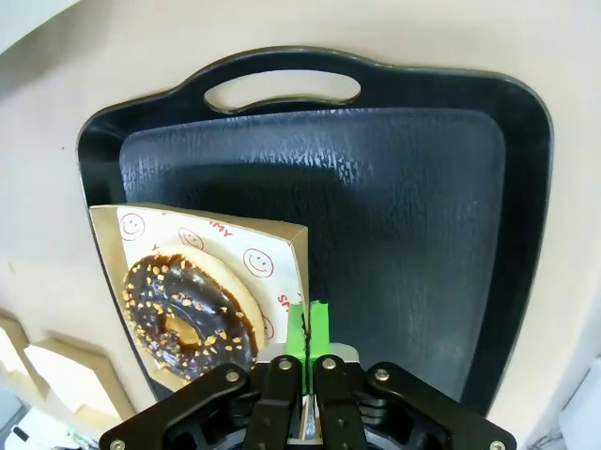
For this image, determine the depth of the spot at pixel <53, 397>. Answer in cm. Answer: 42.0 centimeters
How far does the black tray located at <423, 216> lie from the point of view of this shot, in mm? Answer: 191 millimeters
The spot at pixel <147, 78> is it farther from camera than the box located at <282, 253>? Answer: Yep
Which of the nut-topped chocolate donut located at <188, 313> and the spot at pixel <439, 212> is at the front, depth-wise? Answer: The nut-topped chocolate donut located at <188, 313>
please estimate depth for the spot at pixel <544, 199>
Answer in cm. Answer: 14.7 centimeters
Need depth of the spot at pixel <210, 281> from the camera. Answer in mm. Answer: 142 millimeters
